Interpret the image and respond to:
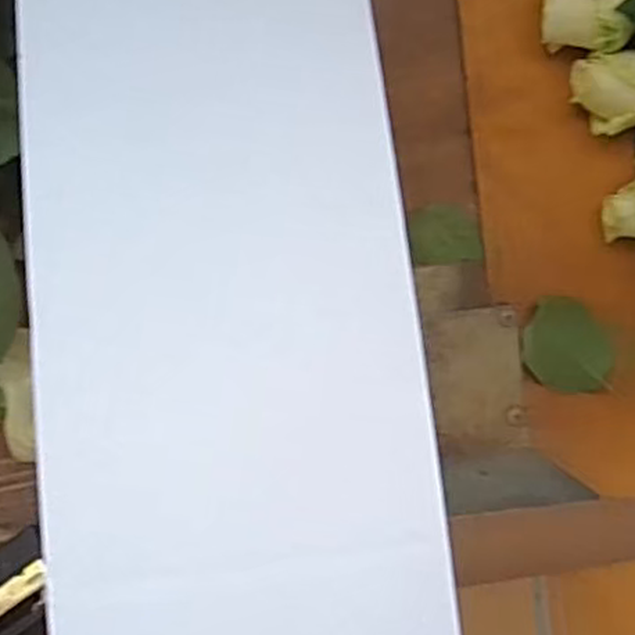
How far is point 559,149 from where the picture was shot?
0.466 meters

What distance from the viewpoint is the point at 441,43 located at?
466 mm

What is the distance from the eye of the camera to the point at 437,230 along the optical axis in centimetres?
48.3

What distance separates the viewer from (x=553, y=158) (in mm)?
466

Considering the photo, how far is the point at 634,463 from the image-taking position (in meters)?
0.495

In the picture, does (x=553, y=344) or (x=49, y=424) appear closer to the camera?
(x=49, y=424)

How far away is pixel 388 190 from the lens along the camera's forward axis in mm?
269

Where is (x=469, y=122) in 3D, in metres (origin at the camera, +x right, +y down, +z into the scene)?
(0.089, -0.114, 0.469)

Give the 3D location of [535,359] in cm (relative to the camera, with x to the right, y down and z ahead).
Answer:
(12.4, 2.3, 47.3)

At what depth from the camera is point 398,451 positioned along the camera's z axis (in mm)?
263

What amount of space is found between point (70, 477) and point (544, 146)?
331 mm

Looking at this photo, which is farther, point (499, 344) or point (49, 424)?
point (499, 344)

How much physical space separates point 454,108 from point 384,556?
291 mm

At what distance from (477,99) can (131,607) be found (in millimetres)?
334

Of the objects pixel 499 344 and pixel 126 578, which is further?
pixel 499 344

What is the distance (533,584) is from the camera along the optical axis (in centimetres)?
48.2

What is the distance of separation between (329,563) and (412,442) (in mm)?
45

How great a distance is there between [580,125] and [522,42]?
5.9 cm

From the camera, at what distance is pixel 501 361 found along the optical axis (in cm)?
46.3

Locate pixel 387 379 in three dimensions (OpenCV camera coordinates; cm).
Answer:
(2.2, 1.9, 26.4)

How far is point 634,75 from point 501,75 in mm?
72
